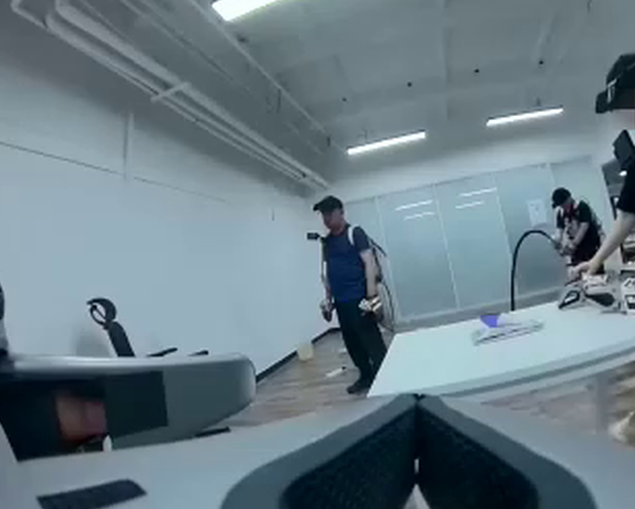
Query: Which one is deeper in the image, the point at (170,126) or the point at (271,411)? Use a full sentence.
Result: Checking the point at (271,411) against the point at (170,126), the farther from the camera turns out to be the point at (170,126).
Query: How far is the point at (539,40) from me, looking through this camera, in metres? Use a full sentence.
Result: The point at (539,40) sits 2.96 m from the camera.
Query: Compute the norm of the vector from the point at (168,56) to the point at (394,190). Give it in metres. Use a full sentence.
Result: The point at (394,190) lies at a distance from the point at (168,56) of about 3.94 m.
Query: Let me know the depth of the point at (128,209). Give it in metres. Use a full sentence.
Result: The distance from the camera to the point at (128,209) is 2.58 m.
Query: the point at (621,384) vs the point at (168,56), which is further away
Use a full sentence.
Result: For the point at (621,384) versus the point at (168,56), the deeper object is the point at (168,56).
